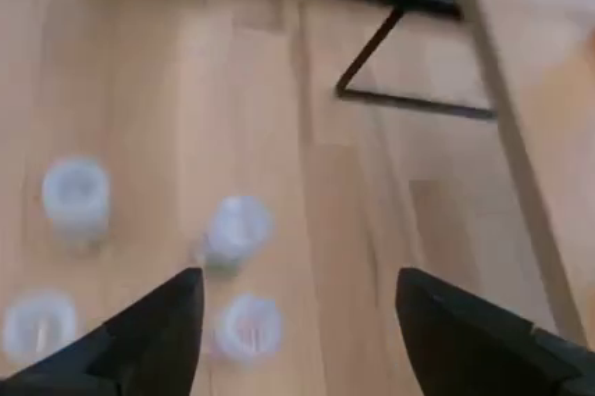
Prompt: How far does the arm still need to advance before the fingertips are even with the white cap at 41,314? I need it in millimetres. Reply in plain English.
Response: Counting only the direction the gripper points, the white cap at 41,314 is ahead of the jaw tips by 70 millimetres.

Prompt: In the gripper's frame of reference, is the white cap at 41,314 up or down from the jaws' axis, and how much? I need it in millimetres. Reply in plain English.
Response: In the end effector's frame, the vertical correction needed to align with the white cap at 41,314 is 49 millimetres down.

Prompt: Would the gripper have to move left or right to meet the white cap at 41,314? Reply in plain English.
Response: To line up with the white cap at 41,314, the gripper must shift left.

